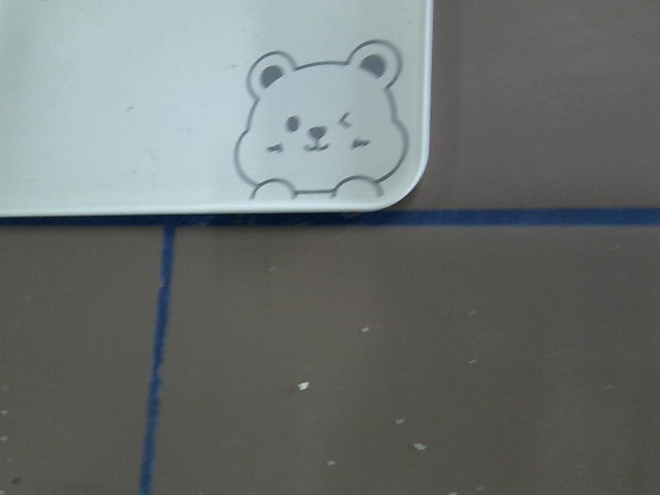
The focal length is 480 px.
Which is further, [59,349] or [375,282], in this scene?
[59,349]

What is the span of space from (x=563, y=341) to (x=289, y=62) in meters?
0.246

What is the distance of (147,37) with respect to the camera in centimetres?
34.9

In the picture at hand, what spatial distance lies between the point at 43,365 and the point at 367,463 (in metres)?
0.240

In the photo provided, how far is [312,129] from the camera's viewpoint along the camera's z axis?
313mm

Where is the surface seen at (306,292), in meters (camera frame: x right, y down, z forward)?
(-0.016, 0.030, 0.309)

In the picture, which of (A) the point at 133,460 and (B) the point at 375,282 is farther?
(A) the point at 133,460

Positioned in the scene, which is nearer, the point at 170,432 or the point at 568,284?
the point at 568,284

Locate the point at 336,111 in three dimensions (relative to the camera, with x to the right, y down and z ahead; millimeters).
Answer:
(3, -87, 310)

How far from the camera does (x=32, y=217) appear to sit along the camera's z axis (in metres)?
0.358

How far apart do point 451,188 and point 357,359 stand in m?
0.122

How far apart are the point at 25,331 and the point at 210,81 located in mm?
227

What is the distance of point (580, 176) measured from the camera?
11.05 inches

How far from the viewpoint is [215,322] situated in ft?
1.051

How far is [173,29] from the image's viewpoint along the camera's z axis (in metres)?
0.345

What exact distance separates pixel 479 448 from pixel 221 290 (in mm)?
188

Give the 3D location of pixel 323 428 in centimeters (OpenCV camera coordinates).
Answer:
(-0.5, 11.4, 29.8)

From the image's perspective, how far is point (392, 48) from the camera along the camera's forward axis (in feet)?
1.005

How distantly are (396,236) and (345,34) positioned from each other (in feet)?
0.452

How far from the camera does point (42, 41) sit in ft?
1.215

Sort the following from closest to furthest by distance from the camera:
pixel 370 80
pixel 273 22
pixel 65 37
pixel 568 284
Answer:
pixel 568 284, pixel 370 80, pixel 273 22, pixel 65 37

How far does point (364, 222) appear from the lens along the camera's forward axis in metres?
0.305

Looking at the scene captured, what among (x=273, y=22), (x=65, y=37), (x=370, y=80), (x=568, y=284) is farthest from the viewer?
(x=65, y=37)
